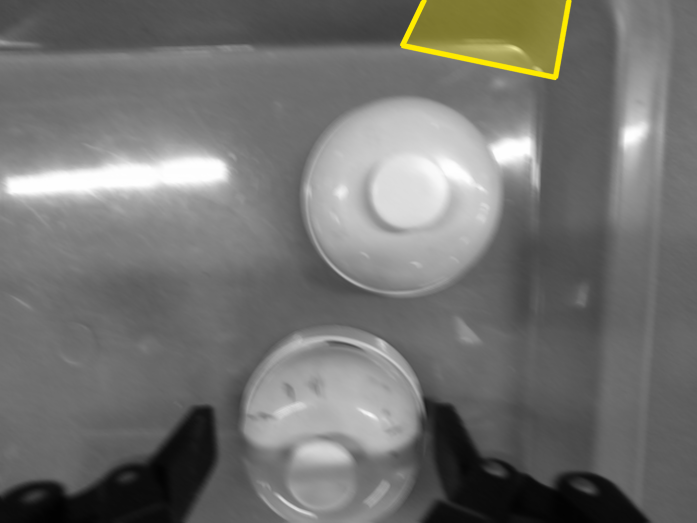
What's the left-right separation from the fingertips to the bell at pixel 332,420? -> Right: 0.5 cm
